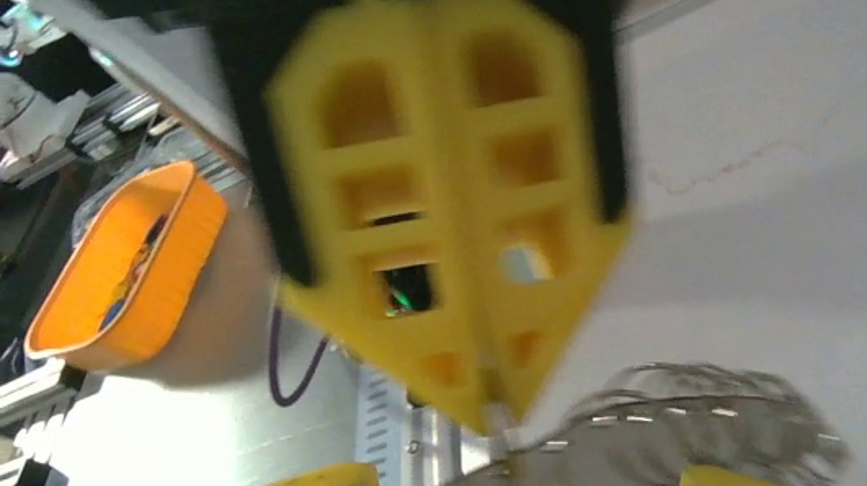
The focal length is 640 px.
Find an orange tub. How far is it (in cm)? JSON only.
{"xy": [123, 266], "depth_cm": 76.3}
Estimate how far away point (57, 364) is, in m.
0.693
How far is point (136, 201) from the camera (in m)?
0.779
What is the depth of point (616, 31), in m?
0.085
